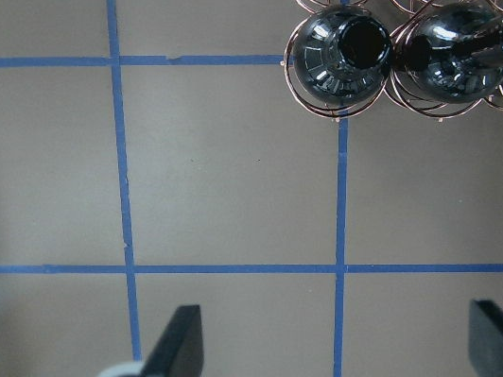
The bottle at x=342, y=46 has a depth from the camera of 21.5 cm.
The lateral shift required before the jaws line up with the bottle at x=342, y=46 is 0.9 cm right.
In the wrist view, the vertical jog that puts the tool tip in line with the bottle at x=342, y=46 is 10.4 cm up.
